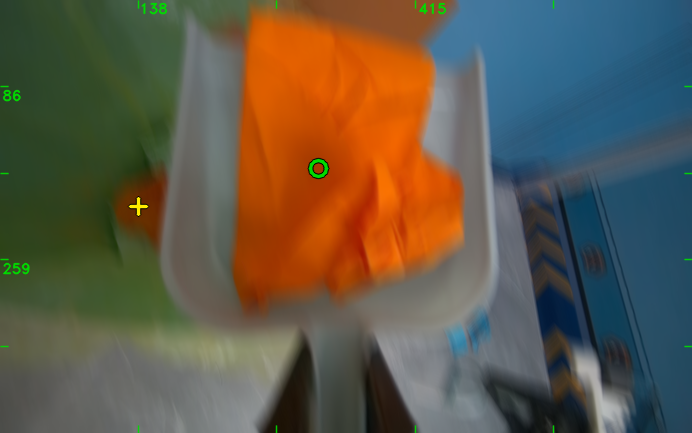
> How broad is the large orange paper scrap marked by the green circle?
8.7 centimetres
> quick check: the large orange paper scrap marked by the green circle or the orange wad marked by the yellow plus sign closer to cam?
the large orange paper scrap
